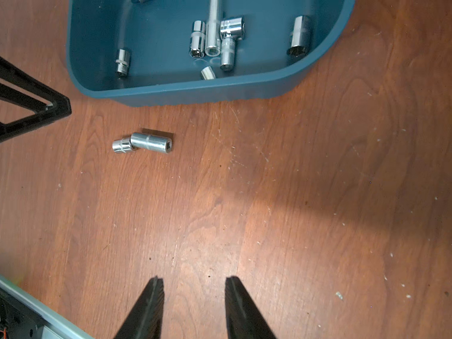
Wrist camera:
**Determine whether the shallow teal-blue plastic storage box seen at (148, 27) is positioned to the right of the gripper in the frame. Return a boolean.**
False

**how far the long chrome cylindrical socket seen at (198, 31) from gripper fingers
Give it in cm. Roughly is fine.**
22

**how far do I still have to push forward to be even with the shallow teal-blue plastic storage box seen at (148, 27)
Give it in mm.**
230

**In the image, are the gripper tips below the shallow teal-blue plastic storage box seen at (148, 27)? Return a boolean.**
True

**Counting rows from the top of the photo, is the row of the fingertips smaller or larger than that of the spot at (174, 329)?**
Smaller

